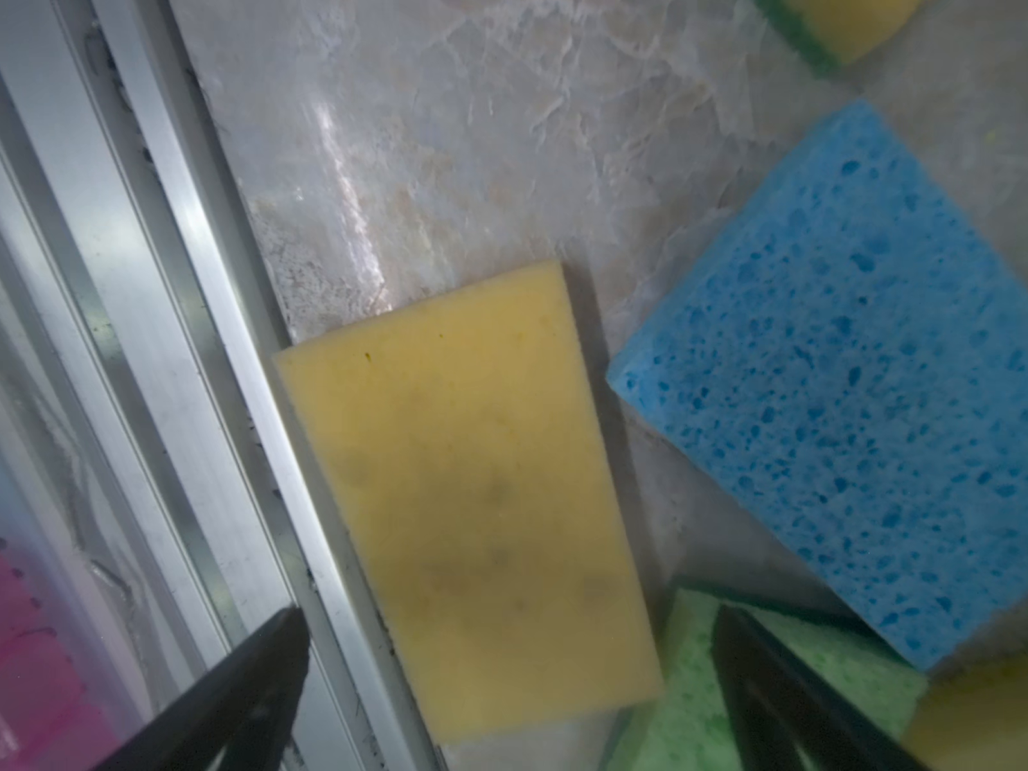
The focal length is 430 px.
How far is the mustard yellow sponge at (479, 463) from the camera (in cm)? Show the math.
Actual size ≈ 12.3 cm
Edges: (424, 299), (565, 720)
Size in the image = sqrt((565 - 424)^2 + (720 - 299)^2) = 444 px
Depth = focal length * actual size / size in the image = 430 * 12.3 / 444 = 11.9 cm
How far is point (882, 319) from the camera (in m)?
0.104
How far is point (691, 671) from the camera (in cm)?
12.7
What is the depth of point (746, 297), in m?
0.103
